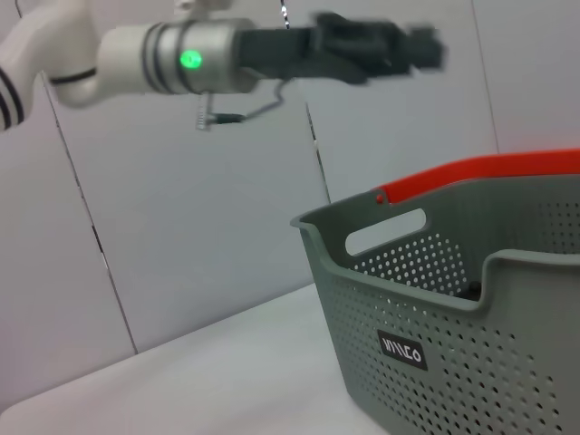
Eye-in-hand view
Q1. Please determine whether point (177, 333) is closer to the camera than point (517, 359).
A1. no

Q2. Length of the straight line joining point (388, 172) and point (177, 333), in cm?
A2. 42.4

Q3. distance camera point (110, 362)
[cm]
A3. 85.8

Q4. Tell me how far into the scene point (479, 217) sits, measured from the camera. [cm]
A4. 63.8

